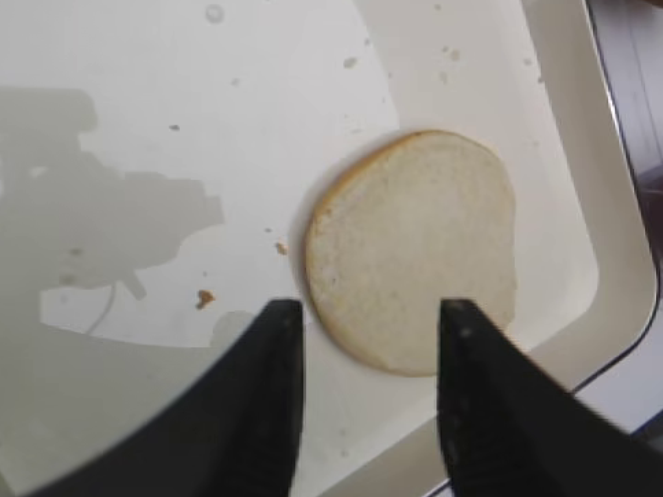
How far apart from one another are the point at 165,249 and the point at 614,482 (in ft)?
0.588

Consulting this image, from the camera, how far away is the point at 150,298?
224mm

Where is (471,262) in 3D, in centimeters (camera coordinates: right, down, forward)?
(5.6, 0.6, 26.7)

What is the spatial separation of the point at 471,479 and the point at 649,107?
0.816 feet

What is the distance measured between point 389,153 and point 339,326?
2.59 inches

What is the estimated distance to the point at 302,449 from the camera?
25.6 centimetres

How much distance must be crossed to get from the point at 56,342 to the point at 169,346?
3.4cm

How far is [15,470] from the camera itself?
0.719 feet

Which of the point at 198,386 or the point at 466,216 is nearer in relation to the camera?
the point at 198,386

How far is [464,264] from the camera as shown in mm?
266

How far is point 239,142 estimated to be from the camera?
224mm

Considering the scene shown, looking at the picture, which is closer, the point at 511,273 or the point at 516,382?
the point at 516,382

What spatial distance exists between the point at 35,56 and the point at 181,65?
0.041 m

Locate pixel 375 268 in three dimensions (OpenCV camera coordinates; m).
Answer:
(0.016, 0.007, 0.251)

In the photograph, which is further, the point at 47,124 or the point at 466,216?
the point at 466,216

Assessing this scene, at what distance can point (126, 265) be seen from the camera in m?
0.219

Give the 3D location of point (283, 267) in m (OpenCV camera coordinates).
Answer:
(-0.017, 0.006, 0.239)

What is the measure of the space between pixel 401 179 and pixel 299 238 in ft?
0.143

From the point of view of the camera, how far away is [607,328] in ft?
0.943

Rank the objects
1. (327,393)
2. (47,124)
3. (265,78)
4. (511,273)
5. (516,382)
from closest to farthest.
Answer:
(516,382), (47,124), (265,78), (327,393), (511,273)

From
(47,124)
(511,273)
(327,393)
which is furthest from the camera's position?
(511,273)

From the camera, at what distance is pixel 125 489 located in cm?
6.6

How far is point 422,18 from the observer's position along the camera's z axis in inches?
9.46
